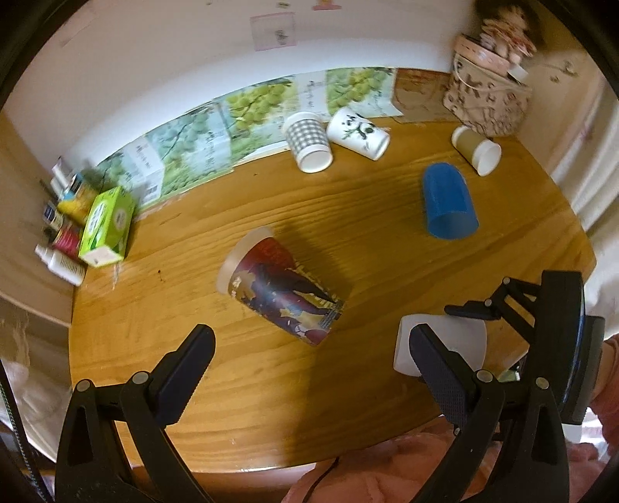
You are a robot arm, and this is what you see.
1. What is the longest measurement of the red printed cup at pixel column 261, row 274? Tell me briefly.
Approximately 113 millimetres.
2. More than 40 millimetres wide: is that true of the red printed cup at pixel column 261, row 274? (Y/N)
Y.
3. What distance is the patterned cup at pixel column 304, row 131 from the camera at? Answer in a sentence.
I'd say 314 millimetres.
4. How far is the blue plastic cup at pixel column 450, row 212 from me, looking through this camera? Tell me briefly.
Approximately 239 millimetres.
